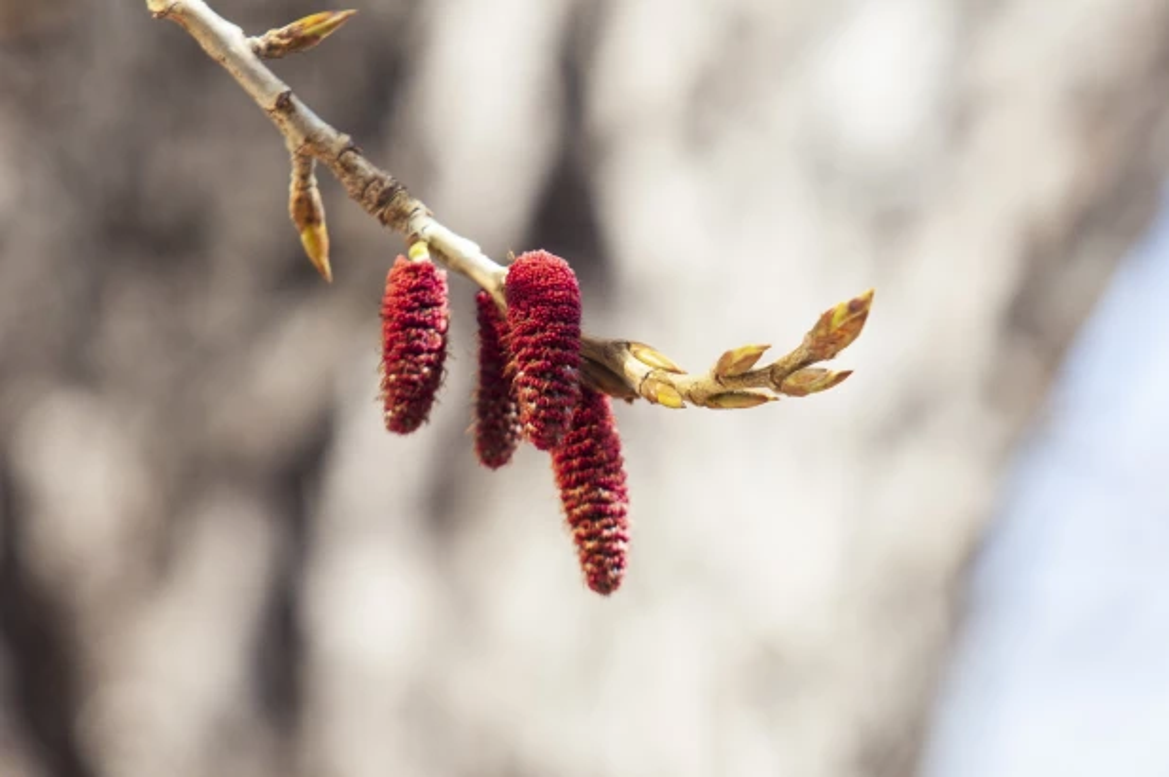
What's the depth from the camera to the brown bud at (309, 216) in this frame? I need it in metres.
0.279
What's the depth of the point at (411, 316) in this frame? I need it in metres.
0.239
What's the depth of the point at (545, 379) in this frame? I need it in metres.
0.217
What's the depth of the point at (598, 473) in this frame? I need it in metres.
0.232
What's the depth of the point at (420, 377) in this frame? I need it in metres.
0.237
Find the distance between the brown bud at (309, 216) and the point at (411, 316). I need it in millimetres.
50
